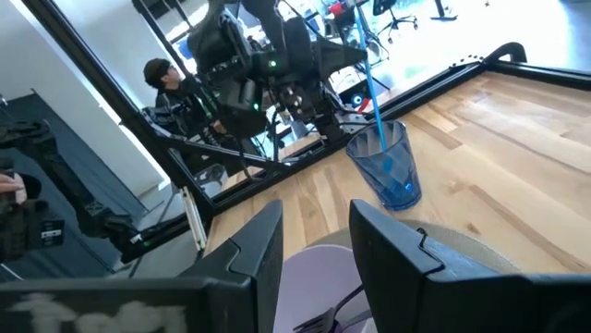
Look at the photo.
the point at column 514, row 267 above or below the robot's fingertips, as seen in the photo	below
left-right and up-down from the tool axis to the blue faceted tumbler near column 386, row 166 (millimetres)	114 right, 90 down
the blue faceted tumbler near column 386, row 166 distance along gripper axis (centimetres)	28
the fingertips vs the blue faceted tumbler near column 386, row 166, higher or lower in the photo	lower
